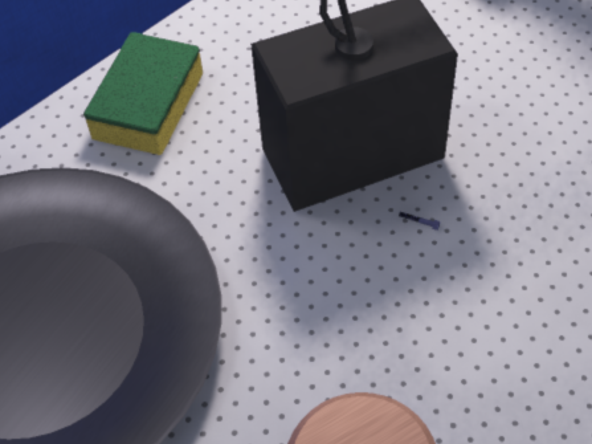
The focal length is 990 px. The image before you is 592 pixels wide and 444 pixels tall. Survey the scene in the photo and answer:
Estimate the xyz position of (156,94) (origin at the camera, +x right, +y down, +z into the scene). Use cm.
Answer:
(-9.9, -9.1, 71.3)

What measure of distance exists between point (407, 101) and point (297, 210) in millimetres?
110

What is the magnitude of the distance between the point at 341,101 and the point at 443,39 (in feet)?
0.26

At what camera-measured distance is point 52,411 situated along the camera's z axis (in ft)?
1.99

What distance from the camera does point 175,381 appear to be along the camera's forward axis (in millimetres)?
603

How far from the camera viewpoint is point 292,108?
23.52 inches

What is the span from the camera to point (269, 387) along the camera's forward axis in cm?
61.4

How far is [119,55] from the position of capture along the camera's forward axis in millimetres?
737

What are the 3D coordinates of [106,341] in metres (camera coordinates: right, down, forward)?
(-0.118, 0.074, 0.632)

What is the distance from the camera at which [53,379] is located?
61.9 centimetres

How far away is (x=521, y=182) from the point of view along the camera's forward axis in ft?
2.27

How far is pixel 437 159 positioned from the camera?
703 millimetres

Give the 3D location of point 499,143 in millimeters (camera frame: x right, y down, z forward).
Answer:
(148, -57, 713)

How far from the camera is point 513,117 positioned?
72.7 centimetres
